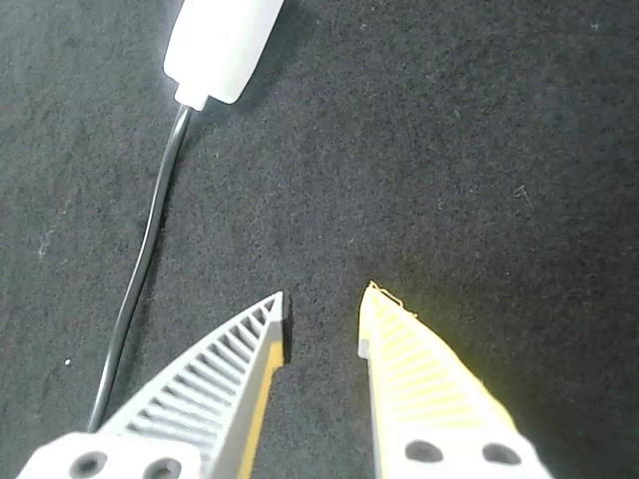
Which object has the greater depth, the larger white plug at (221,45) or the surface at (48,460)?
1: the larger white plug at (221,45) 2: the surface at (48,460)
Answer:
1
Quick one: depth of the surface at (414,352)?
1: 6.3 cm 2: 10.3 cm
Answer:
2
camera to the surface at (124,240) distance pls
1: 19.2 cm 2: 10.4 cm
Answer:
1
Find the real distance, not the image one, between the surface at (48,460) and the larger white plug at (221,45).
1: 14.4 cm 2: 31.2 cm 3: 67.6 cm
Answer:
1
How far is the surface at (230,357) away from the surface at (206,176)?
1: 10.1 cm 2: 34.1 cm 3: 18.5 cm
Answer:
1
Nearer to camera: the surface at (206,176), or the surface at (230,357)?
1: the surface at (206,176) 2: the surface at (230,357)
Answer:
2
